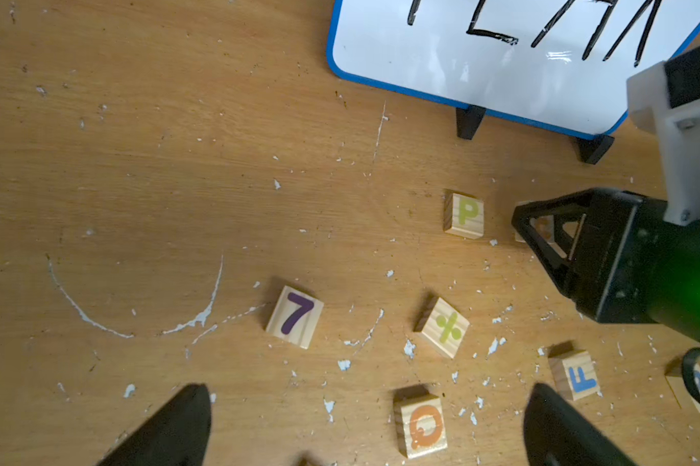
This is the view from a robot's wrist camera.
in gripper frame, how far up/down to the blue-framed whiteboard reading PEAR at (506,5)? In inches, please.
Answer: up by 3.8 in
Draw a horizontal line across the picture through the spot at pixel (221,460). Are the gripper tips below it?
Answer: no
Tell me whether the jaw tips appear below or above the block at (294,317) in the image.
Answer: below
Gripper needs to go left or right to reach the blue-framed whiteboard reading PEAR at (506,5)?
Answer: right
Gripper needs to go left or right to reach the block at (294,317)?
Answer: left
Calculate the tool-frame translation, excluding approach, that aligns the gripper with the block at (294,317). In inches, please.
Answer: left by 1.5 in, down by 2.9 in
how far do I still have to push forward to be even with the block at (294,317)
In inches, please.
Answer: 4.2 in
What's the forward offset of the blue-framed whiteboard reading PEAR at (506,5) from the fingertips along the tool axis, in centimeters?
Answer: 23.8 cm
